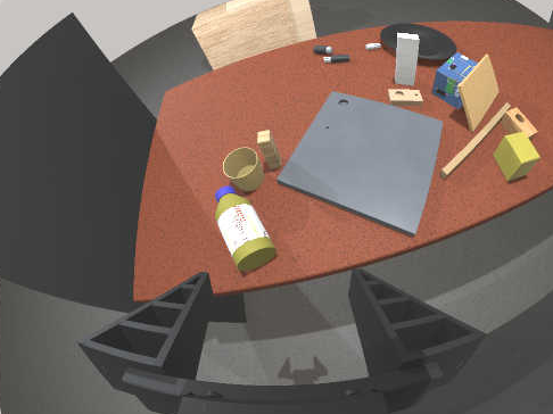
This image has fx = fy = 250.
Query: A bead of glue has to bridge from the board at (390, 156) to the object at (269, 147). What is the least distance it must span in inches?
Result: 0.4 inches
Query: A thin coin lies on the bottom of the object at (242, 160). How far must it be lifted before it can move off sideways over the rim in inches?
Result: 1.6 inches
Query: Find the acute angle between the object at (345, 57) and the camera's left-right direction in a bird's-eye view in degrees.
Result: 7 degrees
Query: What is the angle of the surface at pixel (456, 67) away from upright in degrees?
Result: 90 degrees
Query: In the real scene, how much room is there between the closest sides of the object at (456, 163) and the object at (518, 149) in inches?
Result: 1.2 inches
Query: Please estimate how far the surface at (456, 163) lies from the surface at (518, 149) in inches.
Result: 4.2 inches
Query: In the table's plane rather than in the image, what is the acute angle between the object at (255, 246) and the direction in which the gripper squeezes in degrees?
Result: 63 degrees
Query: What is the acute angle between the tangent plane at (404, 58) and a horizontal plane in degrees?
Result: 90 degrees
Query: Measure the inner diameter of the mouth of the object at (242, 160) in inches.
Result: 2.0 inches
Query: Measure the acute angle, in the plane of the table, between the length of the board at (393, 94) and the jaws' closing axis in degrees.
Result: 9 degrees
